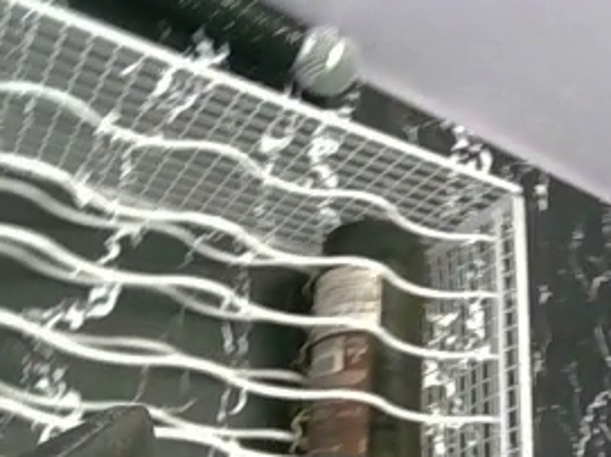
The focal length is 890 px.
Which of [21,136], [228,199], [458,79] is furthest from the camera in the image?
[458,79]

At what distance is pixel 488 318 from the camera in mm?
547

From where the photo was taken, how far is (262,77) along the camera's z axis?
701 millimetres

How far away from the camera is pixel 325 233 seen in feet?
2.045

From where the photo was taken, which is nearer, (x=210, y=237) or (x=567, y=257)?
(x=210, y=237)

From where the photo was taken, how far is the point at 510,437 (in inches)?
19.15

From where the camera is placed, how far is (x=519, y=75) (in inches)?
28.97

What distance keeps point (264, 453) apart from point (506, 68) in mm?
380

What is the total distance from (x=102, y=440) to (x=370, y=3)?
61.0 cm

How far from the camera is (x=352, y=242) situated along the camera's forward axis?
0.581 metres

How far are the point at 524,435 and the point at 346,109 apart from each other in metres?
0.342

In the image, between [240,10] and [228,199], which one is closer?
[228,199]

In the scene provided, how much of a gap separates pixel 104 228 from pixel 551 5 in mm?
367

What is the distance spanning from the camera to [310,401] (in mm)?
551

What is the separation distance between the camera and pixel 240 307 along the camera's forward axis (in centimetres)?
60.1

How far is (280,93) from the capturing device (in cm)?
70.5

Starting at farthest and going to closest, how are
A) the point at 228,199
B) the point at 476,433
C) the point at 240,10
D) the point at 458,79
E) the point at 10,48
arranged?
the point at 458,79 → the point at 240,10 → the point at 228,199 → the point at 476,433 → the point at 10,48

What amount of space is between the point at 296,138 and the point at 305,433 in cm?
18.7

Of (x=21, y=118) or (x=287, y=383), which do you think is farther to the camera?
(x=287, y=383)

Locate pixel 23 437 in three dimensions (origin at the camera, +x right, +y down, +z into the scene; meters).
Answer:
(-0.155, 0.117, 0.504)

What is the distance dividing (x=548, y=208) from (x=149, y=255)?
0.379 metres

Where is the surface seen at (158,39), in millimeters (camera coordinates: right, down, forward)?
(-103, -134, 671)

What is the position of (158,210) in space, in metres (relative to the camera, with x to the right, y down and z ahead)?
(-0.095, -0.011, 0.608)
